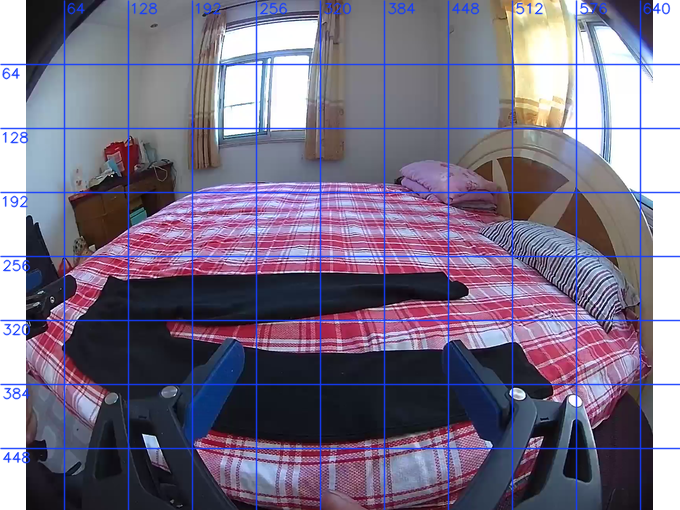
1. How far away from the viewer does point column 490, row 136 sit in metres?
~1.13 m
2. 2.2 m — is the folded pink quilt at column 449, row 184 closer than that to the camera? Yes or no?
yes
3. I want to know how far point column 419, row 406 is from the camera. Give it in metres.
~0.23 m
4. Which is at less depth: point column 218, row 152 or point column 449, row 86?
point column 449, row 86
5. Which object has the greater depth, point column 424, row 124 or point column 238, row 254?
point column 424, row 124
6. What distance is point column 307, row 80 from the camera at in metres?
~1.83 m
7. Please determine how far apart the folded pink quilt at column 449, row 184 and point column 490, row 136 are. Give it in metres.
~0.56 m
